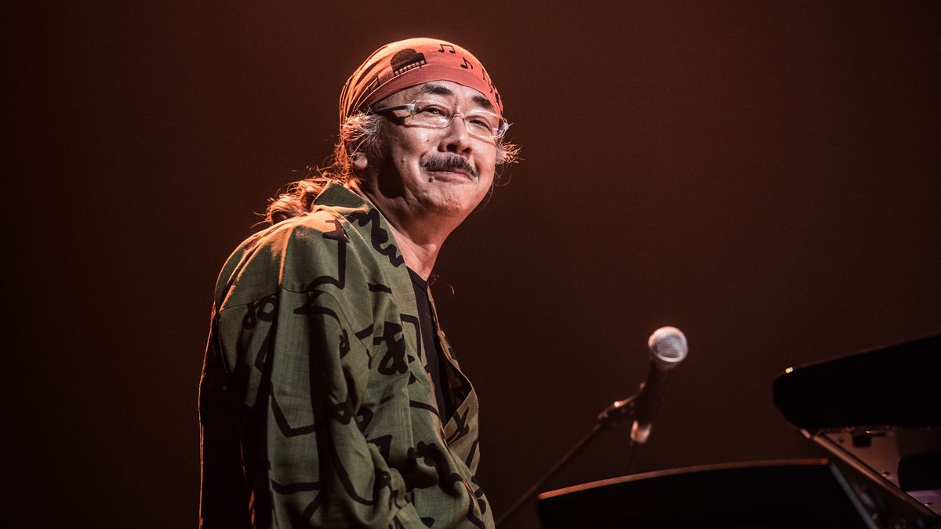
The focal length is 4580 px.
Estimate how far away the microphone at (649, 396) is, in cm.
564.9
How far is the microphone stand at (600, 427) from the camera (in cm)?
571.0
